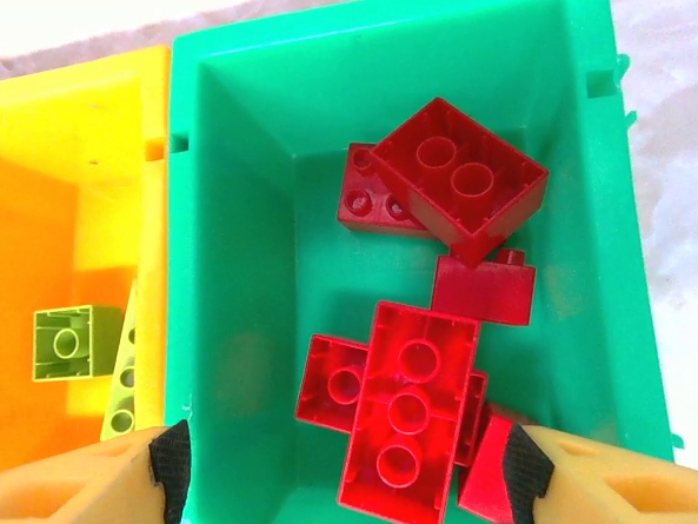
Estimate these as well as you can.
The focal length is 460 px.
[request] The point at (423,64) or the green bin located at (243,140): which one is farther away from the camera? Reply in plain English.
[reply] The green bin located at (243,140) is deeper.
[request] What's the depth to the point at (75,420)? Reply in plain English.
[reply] Somewhere near 9 inches.
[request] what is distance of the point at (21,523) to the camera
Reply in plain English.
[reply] 2 inches or so.
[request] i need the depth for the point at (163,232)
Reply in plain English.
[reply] Looks like 5 inches.
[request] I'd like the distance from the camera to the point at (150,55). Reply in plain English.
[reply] It's 6 inches away.
